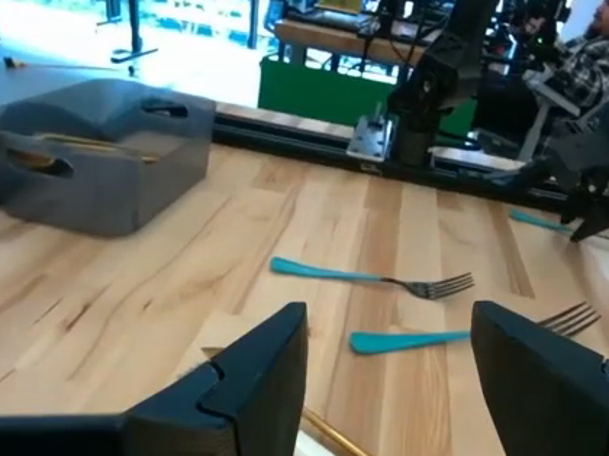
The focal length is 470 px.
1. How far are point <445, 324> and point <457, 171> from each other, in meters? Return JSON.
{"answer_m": 0.311}
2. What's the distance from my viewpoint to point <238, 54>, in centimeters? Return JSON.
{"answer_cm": 387.6}
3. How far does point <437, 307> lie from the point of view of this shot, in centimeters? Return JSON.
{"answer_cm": 37.9}
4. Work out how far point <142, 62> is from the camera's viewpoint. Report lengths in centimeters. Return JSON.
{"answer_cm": 365.8}
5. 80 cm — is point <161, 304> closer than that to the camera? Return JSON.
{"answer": true}
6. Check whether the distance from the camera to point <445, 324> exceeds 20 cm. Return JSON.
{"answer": true}
